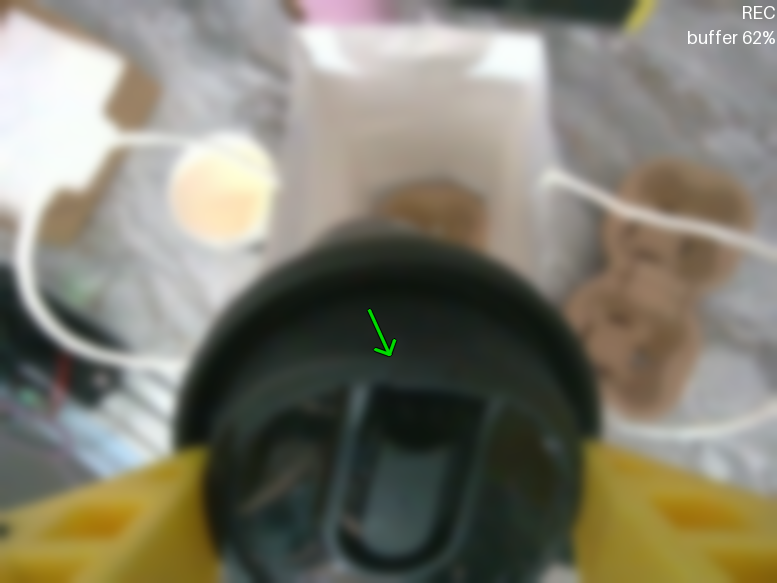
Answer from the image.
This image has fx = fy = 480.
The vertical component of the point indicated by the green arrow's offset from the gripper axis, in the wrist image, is 33 mm up.
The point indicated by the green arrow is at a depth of 72 mm.
